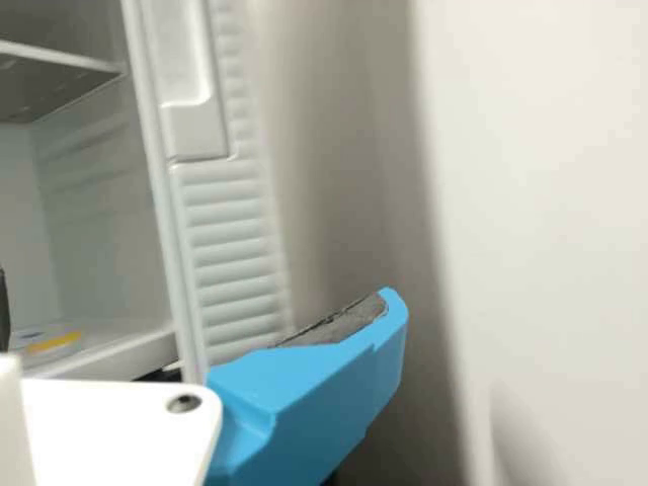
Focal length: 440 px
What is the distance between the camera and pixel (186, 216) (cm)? Estimated at 16.6 cm.
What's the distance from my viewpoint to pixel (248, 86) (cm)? About 17.3 cm from the camera.
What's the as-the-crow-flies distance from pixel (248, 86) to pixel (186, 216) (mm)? Just about 56 mm.
